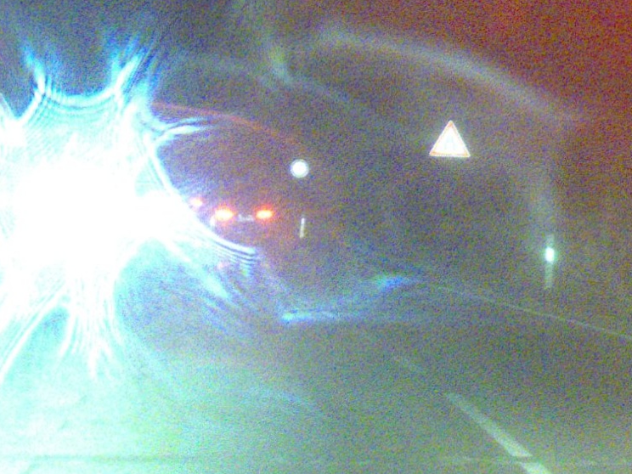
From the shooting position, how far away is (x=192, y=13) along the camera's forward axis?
41.4 meters

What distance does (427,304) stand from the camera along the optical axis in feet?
196

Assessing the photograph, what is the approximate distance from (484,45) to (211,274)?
19.4 m

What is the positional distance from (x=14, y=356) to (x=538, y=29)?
2775 cm

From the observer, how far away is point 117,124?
1627 inches

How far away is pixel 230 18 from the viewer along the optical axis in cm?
4130

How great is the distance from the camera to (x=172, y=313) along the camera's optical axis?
136 feet

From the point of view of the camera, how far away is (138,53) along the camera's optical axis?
41.4 metres

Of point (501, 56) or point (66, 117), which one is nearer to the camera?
point (66, 117)

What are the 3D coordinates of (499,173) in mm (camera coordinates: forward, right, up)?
(59688, 3770, 1291)

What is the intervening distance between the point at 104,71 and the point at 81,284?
118 inches

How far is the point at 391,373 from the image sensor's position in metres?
59.7

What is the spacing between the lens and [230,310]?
41.4 meters

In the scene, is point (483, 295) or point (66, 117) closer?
point (66, 117)

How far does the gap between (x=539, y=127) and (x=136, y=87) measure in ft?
64.3

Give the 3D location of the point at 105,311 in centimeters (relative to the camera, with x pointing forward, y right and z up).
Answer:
(3353, -241, -85)

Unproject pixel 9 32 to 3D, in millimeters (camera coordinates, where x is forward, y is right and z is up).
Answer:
(41098, -4295, 2844)

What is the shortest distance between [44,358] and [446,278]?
64.8ft

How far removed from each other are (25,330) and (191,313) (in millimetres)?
2337

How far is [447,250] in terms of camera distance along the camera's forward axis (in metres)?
59.8

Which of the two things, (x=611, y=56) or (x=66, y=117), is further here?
(x=611, y=56)
